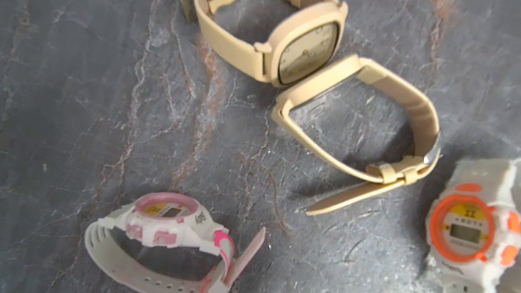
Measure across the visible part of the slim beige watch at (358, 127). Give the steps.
Actual span ~ 5.4 cm
Opposite edges: (335, 63), (382, 193)
Span in the image = sqrt((382 - 335)**2 + (193 - 63)**2) = 138 px
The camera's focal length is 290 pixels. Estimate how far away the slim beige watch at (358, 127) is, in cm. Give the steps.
Distance from the camera = focal length * actual span / span in the image = 290 * 5.4 / 138 = 11.3 cm
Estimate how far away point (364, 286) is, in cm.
13.5
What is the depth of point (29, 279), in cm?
14.7
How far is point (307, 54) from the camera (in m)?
0.117
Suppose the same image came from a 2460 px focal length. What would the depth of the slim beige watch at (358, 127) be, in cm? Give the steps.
Distance from the camera = focal length * actual span / span in the image = 2460 * 5.4 / 138 = 96.3 cm
